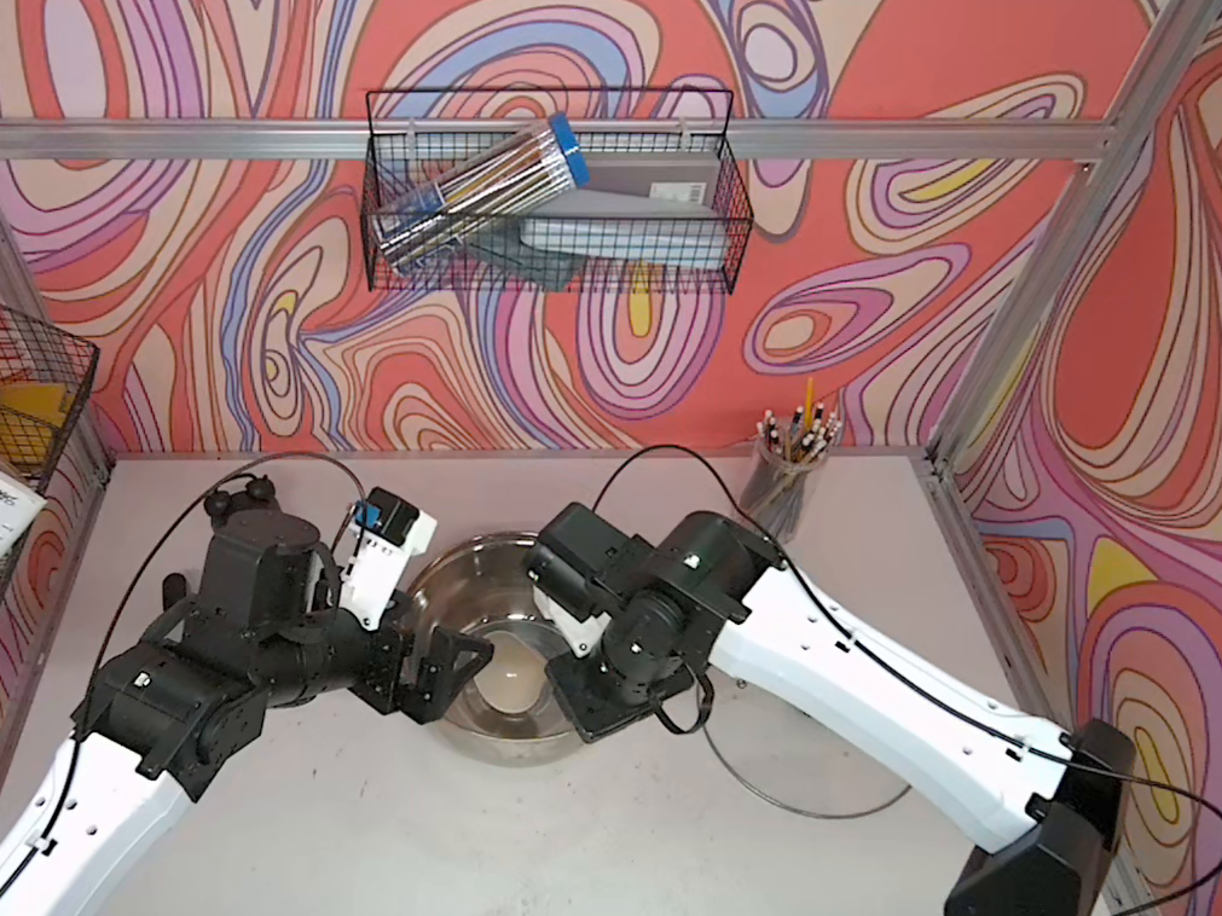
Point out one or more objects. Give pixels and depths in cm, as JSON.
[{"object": "yellow item in basket", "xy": [25, 417], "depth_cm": 78.9}, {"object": "grey box in basket", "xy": [635, 208], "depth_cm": 89.4}, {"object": "pack of pencils", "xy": [511, 179], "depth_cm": 79.8}]
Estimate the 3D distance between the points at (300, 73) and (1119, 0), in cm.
78.5
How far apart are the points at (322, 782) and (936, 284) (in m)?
0.93
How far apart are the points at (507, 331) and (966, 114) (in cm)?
54.2
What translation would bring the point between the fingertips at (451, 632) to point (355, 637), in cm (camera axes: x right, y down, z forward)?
-6.2, -0.7, -9.6
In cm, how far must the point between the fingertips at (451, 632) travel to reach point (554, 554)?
14.2
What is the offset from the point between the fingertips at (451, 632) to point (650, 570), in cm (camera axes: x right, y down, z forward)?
12.4, -5.6, -18.0
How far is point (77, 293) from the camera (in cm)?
105.8
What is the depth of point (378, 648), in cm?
61.1
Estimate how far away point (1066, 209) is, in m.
0.98
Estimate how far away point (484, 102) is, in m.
0.91
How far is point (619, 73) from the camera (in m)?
0.89
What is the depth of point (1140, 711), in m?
0.90
